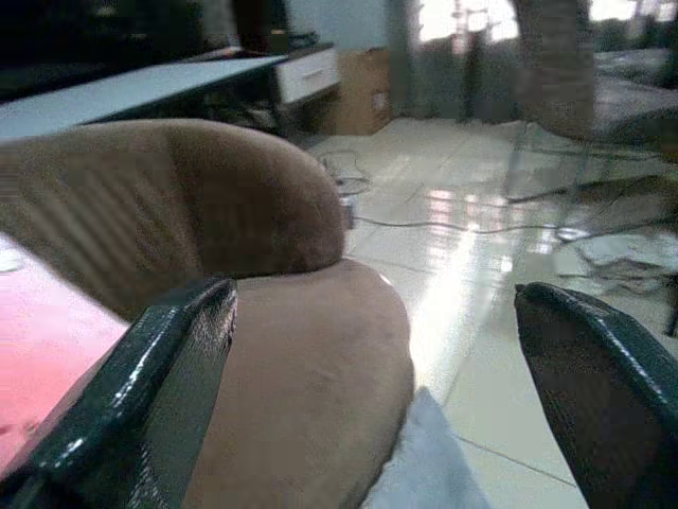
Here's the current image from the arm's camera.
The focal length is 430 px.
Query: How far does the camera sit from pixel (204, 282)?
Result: ~0.095 m.
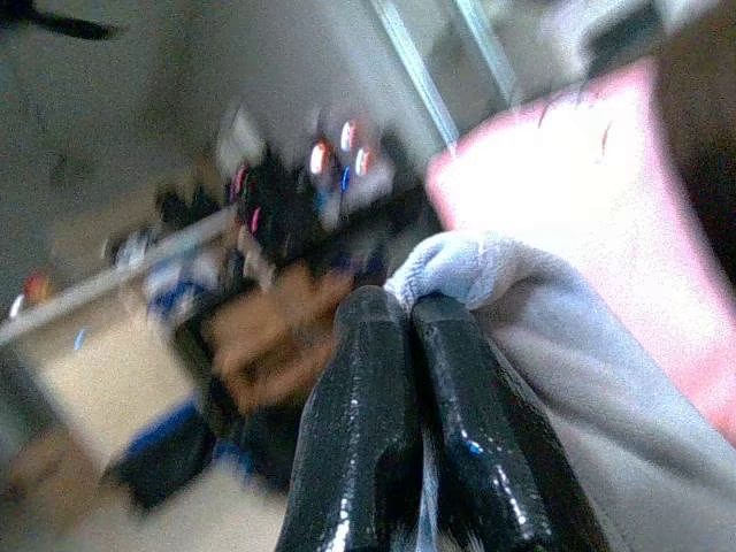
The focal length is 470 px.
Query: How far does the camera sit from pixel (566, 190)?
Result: ~0.465 m.
